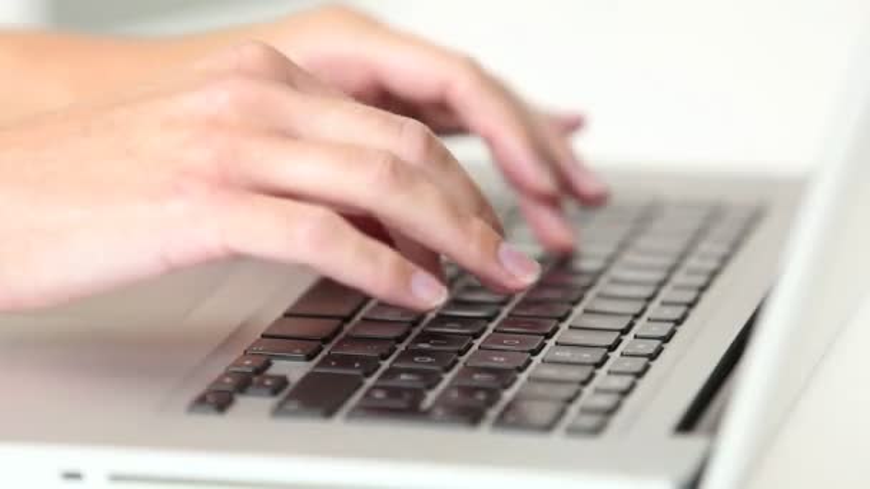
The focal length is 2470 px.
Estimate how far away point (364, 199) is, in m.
0.781
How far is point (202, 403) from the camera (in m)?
0.716
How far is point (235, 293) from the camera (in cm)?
85.0
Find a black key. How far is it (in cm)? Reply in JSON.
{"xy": [318, 395], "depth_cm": 71.8}
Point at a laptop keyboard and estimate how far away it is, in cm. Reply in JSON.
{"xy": [502, 335], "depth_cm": 79.4}
